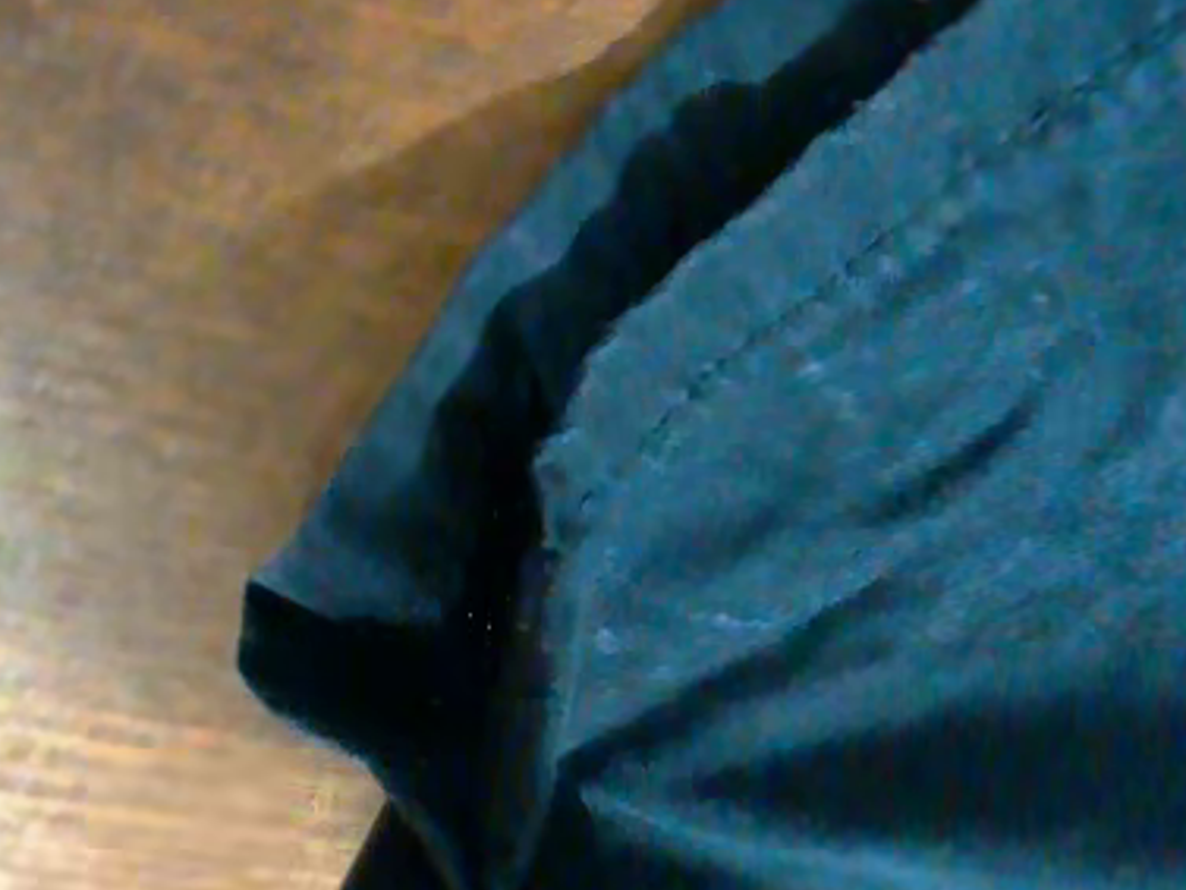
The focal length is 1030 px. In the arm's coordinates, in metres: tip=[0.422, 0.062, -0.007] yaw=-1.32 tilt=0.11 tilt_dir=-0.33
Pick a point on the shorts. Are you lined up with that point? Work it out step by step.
Shorts: pixel (995, 382)
Spot straight below the gripper: (481, 748)
Error right in the picture ~ 0.046 m
Error up in the picture ~ 0.037 m
Picture right, in the arm's axes = (cos(yaw), sin(yaw)) = (cos(-1.32), sin(-1.32)) = (0.248, -0.969)
Picture up, in the arm's axes = (-sin(yaw), cos(yaw)) = (0.969, 0.248)
Move = error right * picture right + error up * picture up = 0.046 * (0.248, -0.969) + 0.037 * (0.969, 0.248) = (0.047, -0.035) m
New position = tip + move = (0.422, 0.062) + (0.047, -0.035) = (0.469, 0.027) m
Distance to move = sqrt(0.047**2 + (-0.035)**2) = 0.059 m
Lined up (within 0.02 m)? 0.059 >= 0.02, so no
